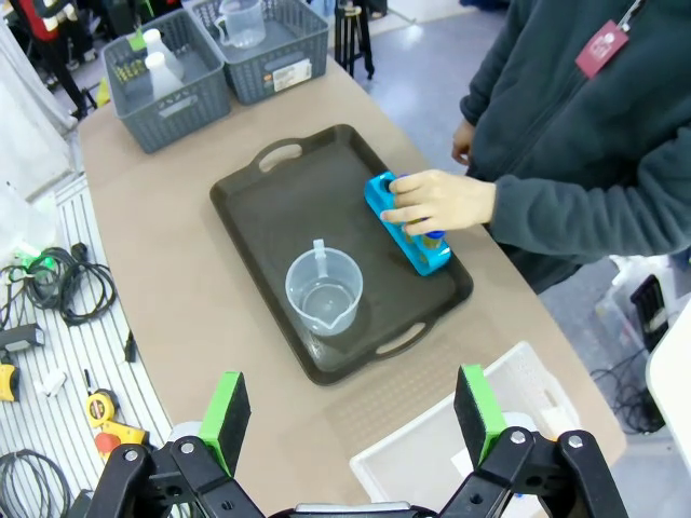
Q: In this photo, does pixel (x=305, y=327) lie less than 0.8 m from the point the shot was taken from?
A) Yes B) No
A: A)
Q: What margin of depth does pixel (x=99, y=464) have over pixel (x=604, y=69)?
A) 0.218 m B) 0.413 m
A: A)
Q: Estimate the camera's range to pixel (x=194, y=352).
A) 0.564 m B) 0.297 m C) 0.157 m
A: A)
Q: Next, the distance between pixel (x=99, y=464) and pixel (x=604, y=69).
A) 1.547 m B) 1.064 m C) 2.248 m D) 3.267 m
A: B)
Q: i need the depth for pixel (x=134, y=144)
A) 4.097 m B) 0.719 m C) 2.294 m D) 1.284 m
A: B)
Q: What is the distance between the camera and pixel (x=205, y=187)?
A) 0.674 m B) 1.029 m C) 1.572 m
A: A)
Q: Depth of pixel (x=622, y=480) from the viewer?
A) 1.241 m B) 0.754 m
A: A)
